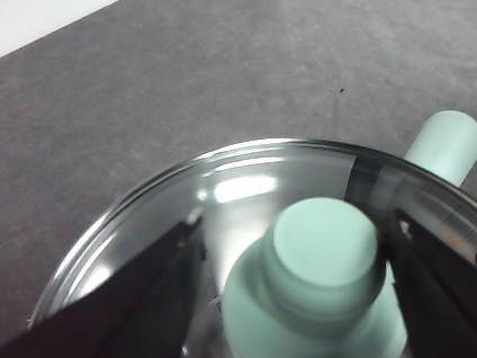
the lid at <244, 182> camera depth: 0.210 meters
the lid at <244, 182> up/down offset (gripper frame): 0.032 meters down
